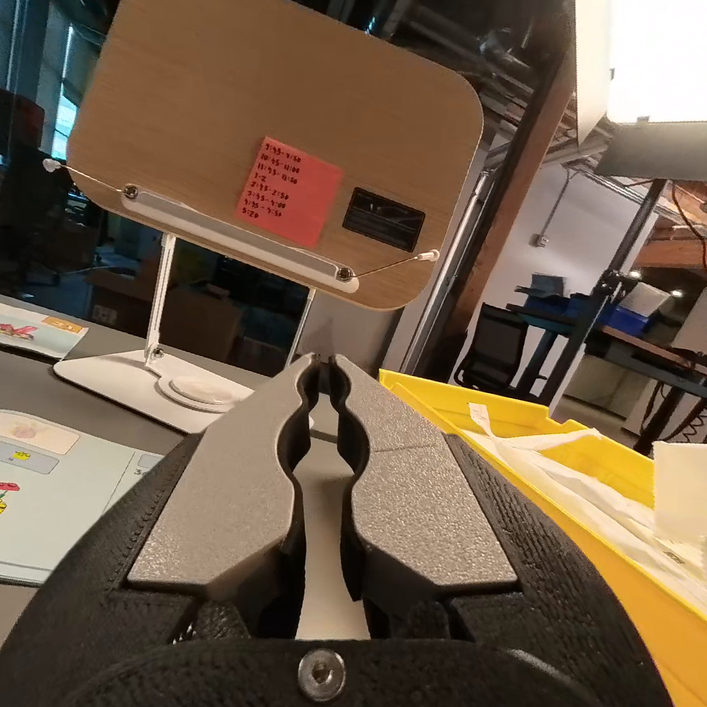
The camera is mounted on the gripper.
point-to-point distance the surface at (20, 259)–the surface at (98, 328) ... 153.1 in.
more remote of the surface at (147, 22) and the surface at (610, 196) ... The surface at (610, 196).
estimated depth of the surface at (98, 328) ... 19.4 in.
more distant: the surface at (48, 130) or the surface at (239, 536) ... The surface at (48, 130).
measured depth of the surface at (20, 259) ... 131.9 in.
the surface at (610, 196) → the surface at (147, 22) length ... 231.1 in.
measured distance the surface at (186, 610) to the surface at (48, 130) ... 248.1 in.
the surface at (186, 610) depth from viewpoint ... 2.2 in.
